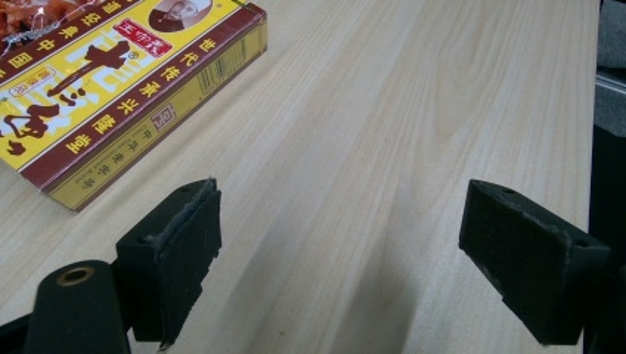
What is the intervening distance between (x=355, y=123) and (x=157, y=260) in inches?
4.52

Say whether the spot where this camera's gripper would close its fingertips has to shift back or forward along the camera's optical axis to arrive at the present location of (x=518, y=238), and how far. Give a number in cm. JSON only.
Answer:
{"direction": "back", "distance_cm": 4.3}

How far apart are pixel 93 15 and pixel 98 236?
9.8 cm

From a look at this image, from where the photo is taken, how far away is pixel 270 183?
0.137 m

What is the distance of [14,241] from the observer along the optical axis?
12.0 cm

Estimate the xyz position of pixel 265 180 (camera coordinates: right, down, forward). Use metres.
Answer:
(-0.021, 0.001, 0.138)

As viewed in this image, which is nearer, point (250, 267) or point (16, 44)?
point (250, 267)

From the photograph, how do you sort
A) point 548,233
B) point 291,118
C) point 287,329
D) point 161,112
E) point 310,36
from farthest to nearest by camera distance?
1. point 310,36
2. point 291,118
3. point 161,112
4. point 287,329
5. point 548,233

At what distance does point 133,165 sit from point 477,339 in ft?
0.495

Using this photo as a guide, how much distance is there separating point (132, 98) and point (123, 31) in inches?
1.46

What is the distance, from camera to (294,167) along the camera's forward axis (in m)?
0.141

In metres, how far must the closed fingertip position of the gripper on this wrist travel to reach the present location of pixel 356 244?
0.024

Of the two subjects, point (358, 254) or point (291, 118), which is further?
point (291, 118)

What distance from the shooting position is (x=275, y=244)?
0.410 ft

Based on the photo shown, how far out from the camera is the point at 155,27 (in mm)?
141

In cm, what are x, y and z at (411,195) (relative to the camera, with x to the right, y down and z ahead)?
(4.2, 0.8, 13.8)

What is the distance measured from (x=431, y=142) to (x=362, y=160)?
3.6 cm

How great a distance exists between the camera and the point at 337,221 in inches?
5.15

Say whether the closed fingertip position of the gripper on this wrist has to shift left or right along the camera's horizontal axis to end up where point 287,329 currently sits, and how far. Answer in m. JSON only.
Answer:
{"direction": "left", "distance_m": 0.019}

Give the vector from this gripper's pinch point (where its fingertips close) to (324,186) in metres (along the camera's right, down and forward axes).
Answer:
(-0.005, -0.003, 0.024)

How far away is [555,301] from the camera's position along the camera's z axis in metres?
0.062

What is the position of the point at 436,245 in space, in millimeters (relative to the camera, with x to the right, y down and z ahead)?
(49, 27, 128)

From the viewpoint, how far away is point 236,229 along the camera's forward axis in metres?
0.127

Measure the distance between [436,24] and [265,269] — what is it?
0.175 m

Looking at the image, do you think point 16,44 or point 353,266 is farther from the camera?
point 16,44

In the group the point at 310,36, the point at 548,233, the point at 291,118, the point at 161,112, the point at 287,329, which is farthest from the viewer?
the point at 310,36

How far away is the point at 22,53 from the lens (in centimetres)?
12.8
